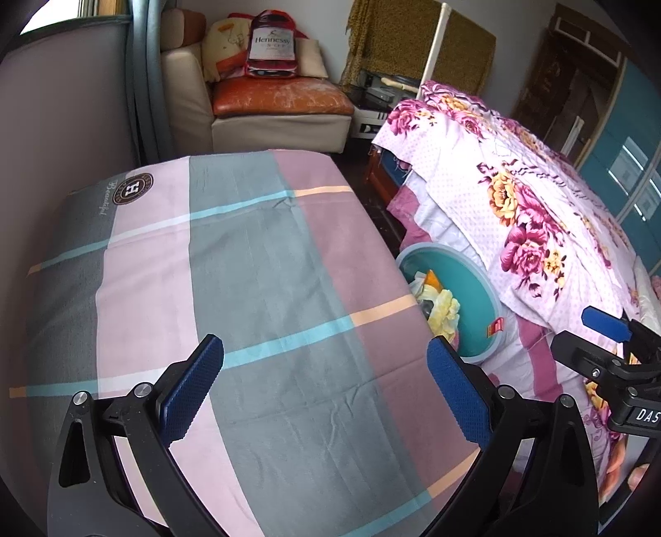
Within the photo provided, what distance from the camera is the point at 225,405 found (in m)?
0.19

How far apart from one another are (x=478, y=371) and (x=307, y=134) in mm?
1192

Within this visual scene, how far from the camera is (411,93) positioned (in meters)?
1.21

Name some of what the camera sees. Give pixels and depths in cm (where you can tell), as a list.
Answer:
- striped cloth (256, 264): 28.6 cm
- bin (475, 306): 44.7 cm
- red bottle-shaped bag (271, 50)
- floral bedspread (529, 198): 40.3 cm

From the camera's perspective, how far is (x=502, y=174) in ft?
1.45

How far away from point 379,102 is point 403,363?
5.671ft

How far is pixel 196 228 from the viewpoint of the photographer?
304 mm

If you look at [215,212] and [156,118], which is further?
[156,118]

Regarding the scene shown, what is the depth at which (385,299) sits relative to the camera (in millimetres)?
289

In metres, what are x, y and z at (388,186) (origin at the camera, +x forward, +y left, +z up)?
(0.889, -0.243, 0.307)

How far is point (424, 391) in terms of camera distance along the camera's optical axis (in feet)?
0.75

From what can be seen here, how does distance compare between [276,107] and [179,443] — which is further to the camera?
[276,107]

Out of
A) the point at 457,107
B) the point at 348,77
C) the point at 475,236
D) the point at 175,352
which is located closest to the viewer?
the point at 175,352

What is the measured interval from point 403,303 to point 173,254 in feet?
0.94

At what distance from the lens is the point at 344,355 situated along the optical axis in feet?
0.79

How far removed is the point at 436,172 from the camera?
1.863 ft

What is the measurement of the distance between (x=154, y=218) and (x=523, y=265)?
0.65 meters

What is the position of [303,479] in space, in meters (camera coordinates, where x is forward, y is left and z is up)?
(0.165, 0.017, -0.184)
